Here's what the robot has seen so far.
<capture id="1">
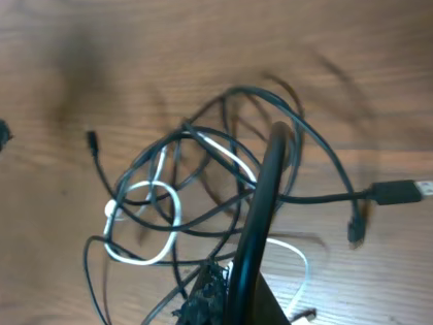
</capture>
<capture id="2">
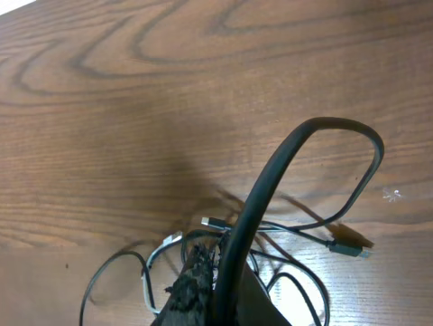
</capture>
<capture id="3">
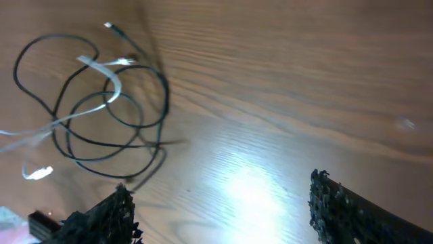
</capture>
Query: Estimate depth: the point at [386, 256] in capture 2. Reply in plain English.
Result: The estimated depth of the point at [386, 256] in capture 2 from the camera is 294 mm.
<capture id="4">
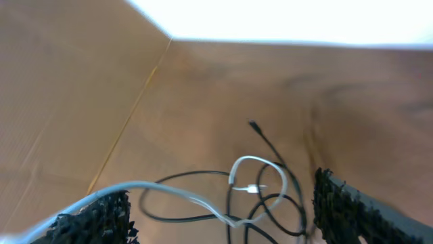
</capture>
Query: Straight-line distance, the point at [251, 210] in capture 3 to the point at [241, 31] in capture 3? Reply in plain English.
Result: distance from the point at [251, 210] in capture 3 to the point at [241, 31] in capture 3 is roughly 257 mm
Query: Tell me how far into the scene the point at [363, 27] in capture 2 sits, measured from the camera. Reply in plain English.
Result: The distance from the camera to the point at [363, 27] in capture 2 is 284 mm.
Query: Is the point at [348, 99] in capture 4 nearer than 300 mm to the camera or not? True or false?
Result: false
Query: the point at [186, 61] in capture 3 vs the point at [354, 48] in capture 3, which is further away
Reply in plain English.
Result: As for the point at [186, 61] in capture 3 and the point at [354, 48] in capture 3, the farther away is the point at [186, 61] in capture 3.
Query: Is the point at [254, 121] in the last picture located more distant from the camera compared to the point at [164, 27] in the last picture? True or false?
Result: false
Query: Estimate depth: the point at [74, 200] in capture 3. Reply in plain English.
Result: The camera depth at the point at [74, 200] in capture 3 is 521 mm.
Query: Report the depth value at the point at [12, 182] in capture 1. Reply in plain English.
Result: The image puts the point at [12, 182] in capture 1 at a depth of 475 mm.
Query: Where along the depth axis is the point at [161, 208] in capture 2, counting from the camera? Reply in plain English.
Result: The distance from the camera to the point at [161, 208] in capture 2 is 364 mm.
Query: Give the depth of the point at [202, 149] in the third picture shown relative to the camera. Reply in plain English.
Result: The camera's distance to the point at [202, 149] in the third picture shown comes out to 347 mm.
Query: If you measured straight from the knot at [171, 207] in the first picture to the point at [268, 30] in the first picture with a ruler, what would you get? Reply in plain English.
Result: The estimated distance from the point at [268, 30] in the first picture to the knot at [171, 207] in the first picture is 207 mm.
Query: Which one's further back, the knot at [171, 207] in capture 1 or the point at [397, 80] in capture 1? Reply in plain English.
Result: Depth comparison of the knot at [171, 207] in capture 1 and the point at [397, 80] in capture 1: the farther is the knot at [171, 207] in capture 1.
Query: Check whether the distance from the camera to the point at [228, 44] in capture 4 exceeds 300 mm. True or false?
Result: true
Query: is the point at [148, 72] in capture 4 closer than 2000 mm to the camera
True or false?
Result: true
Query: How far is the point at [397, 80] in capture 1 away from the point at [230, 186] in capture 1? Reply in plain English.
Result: The 3D distance between the point at [397, 80] in capture 1 and the point at [230, 186] in capture 1 comes to 174 mm.
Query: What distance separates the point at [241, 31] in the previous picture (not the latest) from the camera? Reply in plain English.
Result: The point at [241, 31] in the previous picture (not the latest) is at a depth of 290 mm.
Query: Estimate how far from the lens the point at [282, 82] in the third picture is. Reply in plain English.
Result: Along the camera's viewing axis, the point at [282, 82] in the third picture is 280 mm out.
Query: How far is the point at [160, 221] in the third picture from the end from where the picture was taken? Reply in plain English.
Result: The point at [160, 221] in the third picture from the end has a depth from the camera of 366 mm.
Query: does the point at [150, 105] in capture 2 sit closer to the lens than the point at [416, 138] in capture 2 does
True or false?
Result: false
